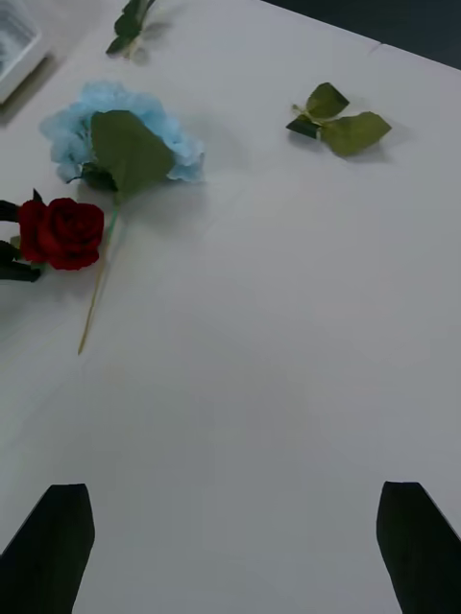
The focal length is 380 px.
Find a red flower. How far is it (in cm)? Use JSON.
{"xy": [62, 233], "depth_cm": 38.5}
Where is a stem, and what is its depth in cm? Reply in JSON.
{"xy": [101, 270], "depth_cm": 42.8}
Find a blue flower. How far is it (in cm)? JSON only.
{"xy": [71, 137], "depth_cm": 40.7}
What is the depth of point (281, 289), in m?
0.342
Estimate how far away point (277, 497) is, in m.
0.293
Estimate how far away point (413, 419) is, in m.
0.275
